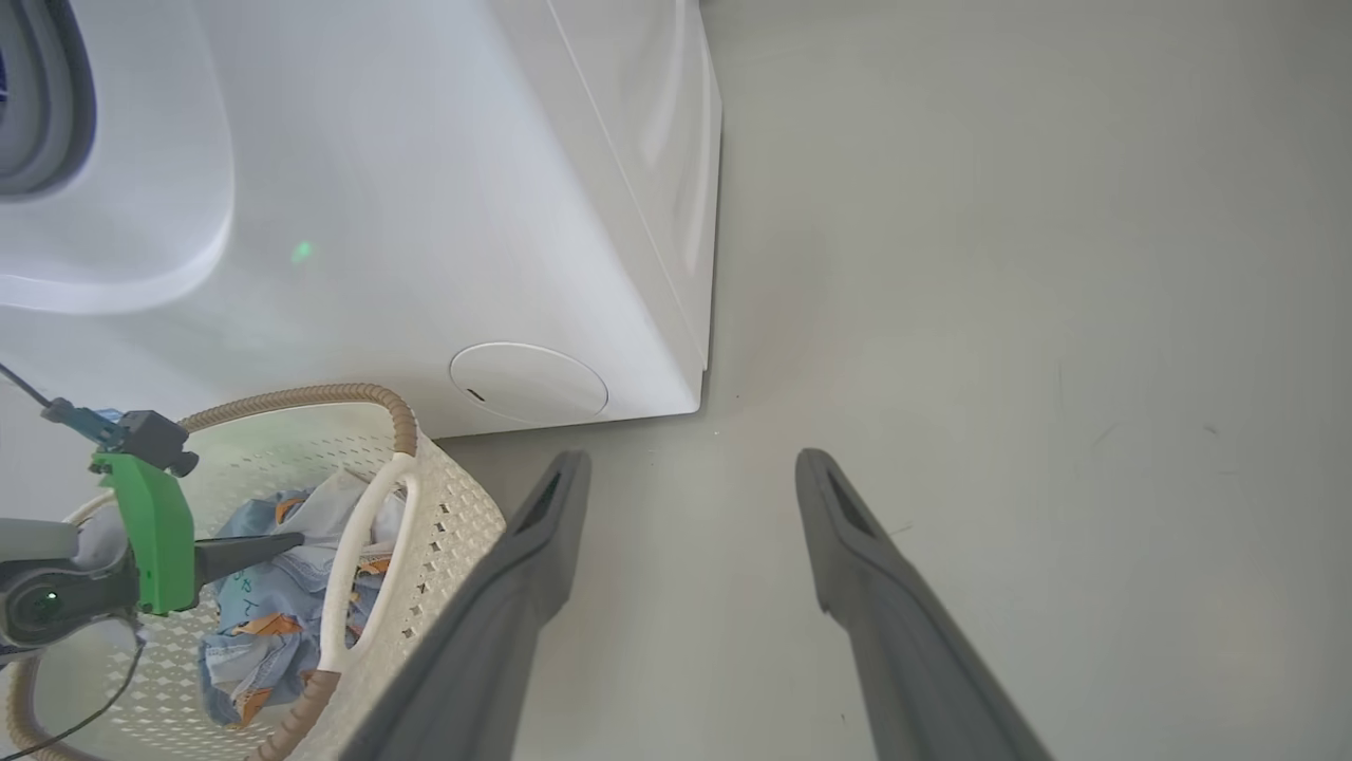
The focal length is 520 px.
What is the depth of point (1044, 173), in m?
0.409
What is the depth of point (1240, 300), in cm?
31.1
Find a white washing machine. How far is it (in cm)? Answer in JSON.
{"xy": [424, 212], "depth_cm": 23.2}
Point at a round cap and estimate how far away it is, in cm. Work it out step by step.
Pixel: (528, 382)
Opposite edges: (452, 358), (604, 409)
Size in pixels = √((604 - 452)² + (409 - 358)²) = 160 px
Actual size ≈ 11.0 cm
Distance = focal length · actual size / size in pixels = 520 · 11.0 / 160 = 35.8 cm
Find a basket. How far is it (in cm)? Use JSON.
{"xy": [454, 517], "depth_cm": 31.7}
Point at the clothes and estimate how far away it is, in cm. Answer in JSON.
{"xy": [263, 613], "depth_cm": 35.5}
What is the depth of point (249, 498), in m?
0.425
